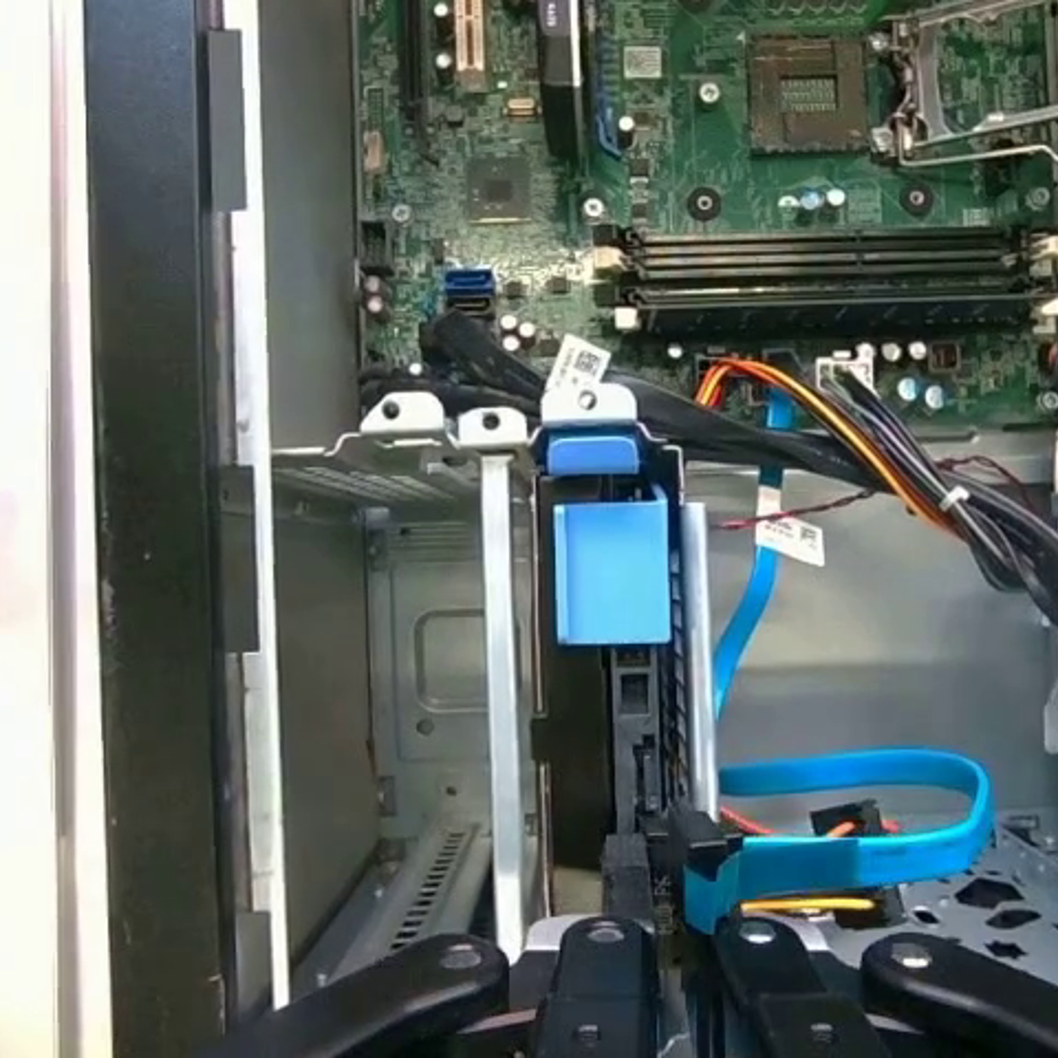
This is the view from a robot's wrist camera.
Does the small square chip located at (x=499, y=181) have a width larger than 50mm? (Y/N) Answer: N
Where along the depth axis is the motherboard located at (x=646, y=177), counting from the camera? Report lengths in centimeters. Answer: 30.6cm
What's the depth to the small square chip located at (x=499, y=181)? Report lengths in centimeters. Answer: 30.5cm
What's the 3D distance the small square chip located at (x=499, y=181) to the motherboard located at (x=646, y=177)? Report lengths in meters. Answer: 0.052m
